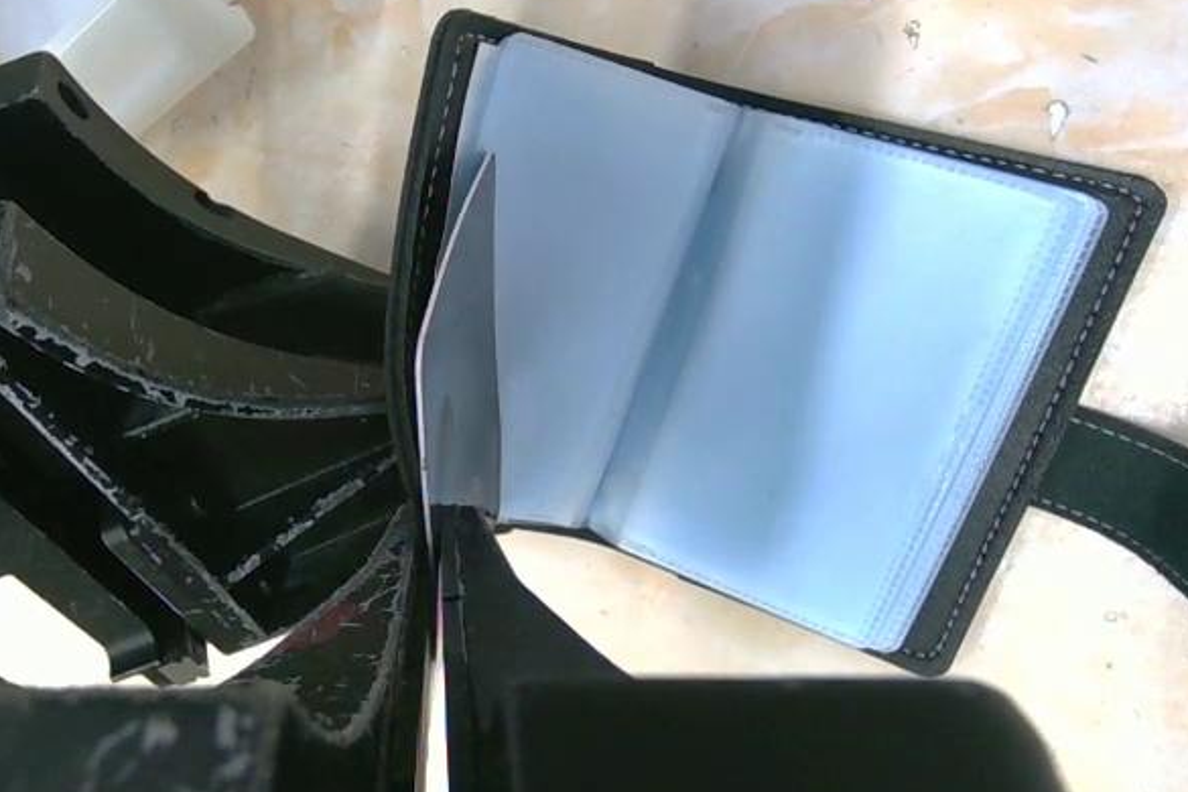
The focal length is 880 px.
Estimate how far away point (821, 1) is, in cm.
17.2
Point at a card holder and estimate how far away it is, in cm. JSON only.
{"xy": [876, 579], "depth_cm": 17.8}
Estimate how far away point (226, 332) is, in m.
0.180
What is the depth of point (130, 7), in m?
0.194
